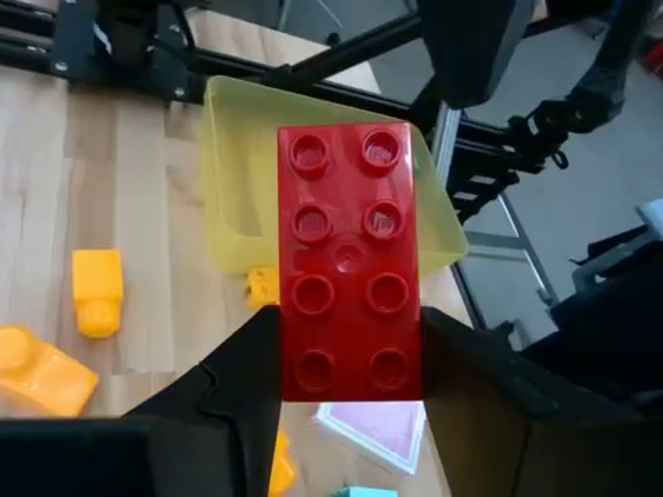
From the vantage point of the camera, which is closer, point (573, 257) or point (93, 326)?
point (93, 326)

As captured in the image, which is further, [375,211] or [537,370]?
[375,211]

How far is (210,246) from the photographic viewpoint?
0.389 meters

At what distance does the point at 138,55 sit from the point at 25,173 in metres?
0.156

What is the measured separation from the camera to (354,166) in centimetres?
10.4

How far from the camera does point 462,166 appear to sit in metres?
0.688

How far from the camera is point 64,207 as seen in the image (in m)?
0.352

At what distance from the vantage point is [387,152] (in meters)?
0.105

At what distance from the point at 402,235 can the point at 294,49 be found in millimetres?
605

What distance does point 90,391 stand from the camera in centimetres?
27.3

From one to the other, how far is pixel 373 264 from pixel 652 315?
2.557 ft

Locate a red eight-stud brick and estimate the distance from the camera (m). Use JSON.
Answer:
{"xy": [351, 249], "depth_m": 0.101}

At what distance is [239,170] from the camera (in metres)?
0.463

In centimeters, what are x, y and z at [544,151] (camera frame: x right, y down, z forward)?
(33.5, -15.3, 71.6)

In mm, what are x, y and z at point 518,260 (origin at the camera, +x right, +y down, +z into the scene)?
(881, 56, 2145)

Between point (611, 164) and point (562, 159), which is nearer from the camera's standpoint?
point (562, 159)

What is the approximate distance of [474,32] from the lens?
0.409 feet

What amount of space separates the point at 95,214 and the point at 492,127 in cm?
61.2
